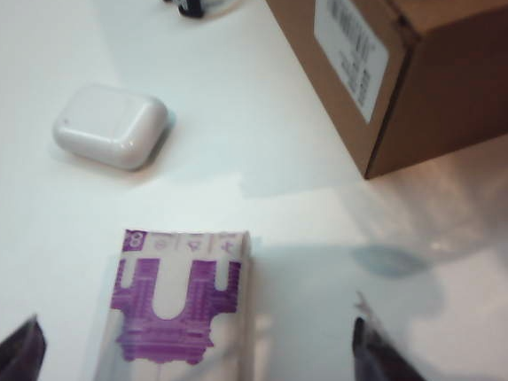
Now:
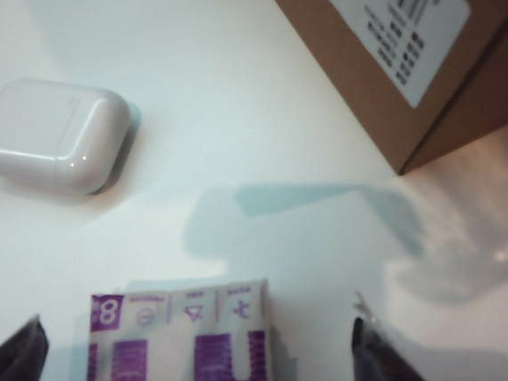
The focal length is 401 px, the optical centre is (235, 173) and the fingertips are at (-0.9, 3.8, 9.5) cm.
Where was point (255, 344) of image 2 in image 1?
[233, 269]
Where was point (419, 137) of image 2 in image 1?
[372, 146]
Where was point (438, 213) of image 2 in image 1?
[392, 210]
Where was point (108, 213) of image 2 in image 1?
[144, 185]
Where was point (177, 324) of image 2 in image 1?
[182, 251]
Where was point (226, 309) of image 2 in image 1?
[216, 246]
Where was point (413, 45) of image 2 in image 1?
[365, 78]
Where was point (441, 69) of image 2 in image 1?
[378, 95]
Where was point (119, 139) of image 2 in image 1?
[157, 133]
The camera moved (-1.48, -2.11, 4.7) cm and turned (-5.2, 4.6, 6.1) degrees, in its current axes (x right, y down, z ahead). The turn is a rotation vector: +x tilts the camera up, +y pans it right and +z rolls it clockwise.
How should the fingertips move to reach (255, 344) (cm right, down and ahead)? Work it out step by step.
Same point in image 1: (233, 269)
Lens distortion: small
With the camera's turn undone = (233, 269) rotated by (5.2, -4.6, -6.1) degrees = (209, 233)
Disparity in y = 233 − 344 = -111 px
Pixels from centre = 233 − 173 = 60 px
Depth = (focal length × move down − pixels from centre × move ahead) / disparity = (401 × (-2.11) − 60 × 4.7) / (-111) = (-846.11 − 282) / (-111) = -1128.11 / (-111) = 10.2 cm
Right of the camera = (x − centre x) × depth / focal length = (255 − 235) × 10.2 / 401 = 0.5 cm
Down from the camera = (y − centre y) × depth / focal length = (344 − 173) × 10.2 / 401 = 4.3 cm
From the fingertips = (right, down, depth) − fingertips = (0.5, 4.3, 10.2) − (-0.9, 3.8, 9.5) = (1.4, 0.5, 0.7) cm
Between the fingers? yes
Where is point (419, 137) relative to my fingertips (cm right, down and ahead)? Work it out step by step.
Same point in image 1: (372, 146)
Lens distortion: small
With the camera's turn undone = (372, 146) rotated by (5.2, -4.6, -6.1) degrees = (333, 98)
Disparity in x = 333 − 419 = -86 px
Pixels from centre = 333 − 235 = 98 px
Depth = (focal length × move right − pixels from centre × move ahead) / disparity = (401 × (-1.48) − 98 × 4.7) / (-86) = (-593.48 − 460.6) / (-86) = -1054.08 / (-86) = 12.3 cm
Right of the camera = (x − centre x) × depth / focal length = (419 − 235) × 12.3 / 401 = 5.6 cm
Down from the camera = (y − centre y) × depth / focal length = (137 − 173) × 12.3 / 401 = -1.1 cm
From the fingertips = (right, down, depth) − fingertips = (5.6, -1.1, 12.3) − (-0.9, 3.8, 9.5) = (6.5, -4.9, 2.8) cm
Between the fingers? no
